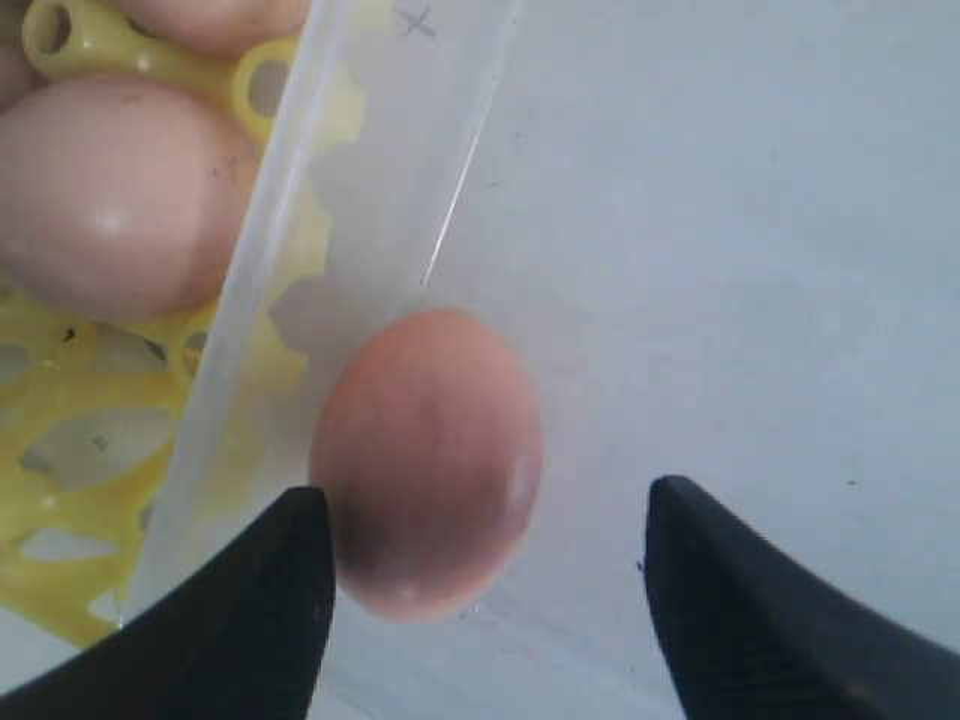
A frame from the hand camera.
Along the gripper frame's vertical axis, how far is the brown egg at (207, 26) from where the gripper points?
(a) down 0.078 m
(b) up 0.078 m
b
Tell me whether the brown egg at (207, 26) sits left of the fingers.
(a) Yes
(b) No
a
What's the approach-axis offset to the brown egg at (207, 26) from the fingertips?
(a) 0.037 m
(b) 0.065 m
a
